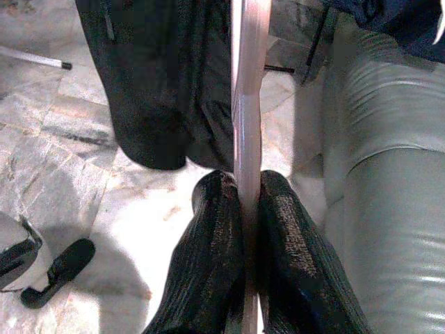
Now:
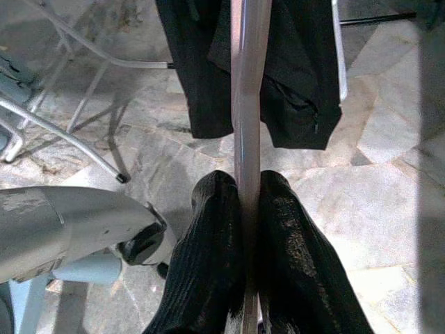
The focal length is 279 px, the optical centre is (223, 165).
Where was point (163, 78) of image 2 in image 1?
[54, 78]
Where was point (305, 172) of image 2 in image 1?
hidden
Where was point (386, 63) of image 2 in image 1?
[272, 104]
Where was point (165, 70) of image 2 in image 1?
[59, 69]
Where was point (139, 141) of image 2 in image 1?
[14, 144]
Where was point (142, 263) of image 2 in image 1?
[2, 289]
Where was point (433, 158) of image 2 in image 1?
[300, 187]
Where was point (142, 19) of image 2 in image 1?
[34, 7]
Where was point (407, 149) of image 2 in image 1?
hidden
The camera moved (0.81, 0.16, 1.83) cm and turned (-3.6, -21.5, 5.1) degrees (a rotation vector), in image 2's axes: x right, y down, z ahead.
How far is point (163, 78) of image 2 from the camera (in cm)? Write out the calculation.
In image 1: (54, 78)
Lens distortion: small
Corrected for the turn = (54, 78) rotated by (3.6, 21.5, -5.1) degrees = (167, 81)
Disparity in x = 167 - 163 = 4 px, too small to triangulate
Estimated depth ≈ 101.7 cm
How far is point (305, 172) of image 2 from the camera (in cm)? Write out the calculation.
In image 1: hidden, so can't triangulate
Estimated depth ≈ 75.8 cm
